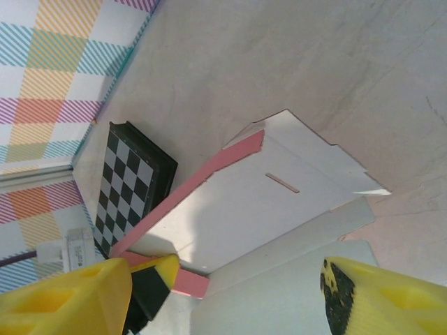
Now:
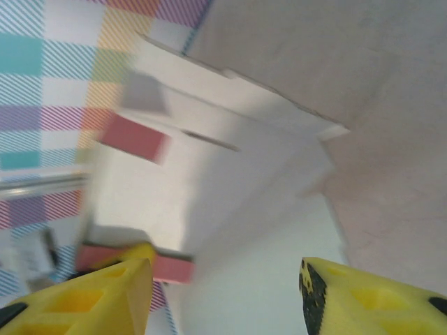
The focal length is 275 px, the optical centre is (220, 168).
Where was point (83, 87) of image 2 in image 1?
[18, 76]
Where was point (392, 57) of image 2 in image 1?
[367, 63]
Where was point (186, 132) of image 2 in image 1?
moved
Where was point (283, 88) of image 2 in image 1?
[256, 86]
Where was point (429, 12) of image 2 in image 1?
[401, 22]
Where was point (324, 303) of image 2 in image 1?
on the gripper
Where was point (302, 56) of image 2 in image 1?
[276, 55]
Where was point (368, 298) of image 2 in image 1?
on the gripper
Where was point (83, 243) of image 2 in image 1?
moved
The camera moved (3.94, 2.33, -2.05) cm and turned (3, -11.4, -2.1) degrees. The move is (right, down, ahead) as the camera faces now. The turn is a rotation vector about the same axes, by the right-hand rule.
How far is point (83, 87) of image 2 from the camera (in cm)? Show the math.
In image 1: (18, 76)
Lens distortion: small
Without the rotation = (18, 76) rotated by (-3, 11.4, 2.1) degrees = (97, 95)
Shift in x = 97 - 83 = 14 px
Pixels from centre = 97 - 220 = -123 px
Depth = (focal length * move right - pixels from centre * move ahead) / shift = (275 * 3.94 - (-123) * (-2.05)) / 14 = (1083.5 - 252.15) / 14 = 831.35 / 14 = 59.4 cm
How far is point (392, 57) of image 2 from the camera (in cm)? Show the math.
In image 1: (367, 63)
Lens distortion: small
Without the rotation = (367, 63) rotated by (-3, 11.4, 2.1) degrees = (447, 73)
Shift in x = 447 - 392 = 55 px
Pixels from centre = 447 - 220 = 227 px
Depth = (focal length * move right - pixels from centre * move ahead) / shift = (275 * 3.94 - 227 * (-2.05)) / 55 = (1083.5 - (-465.35)) / 55 = 1548.85 / 55 = 28.2 cm
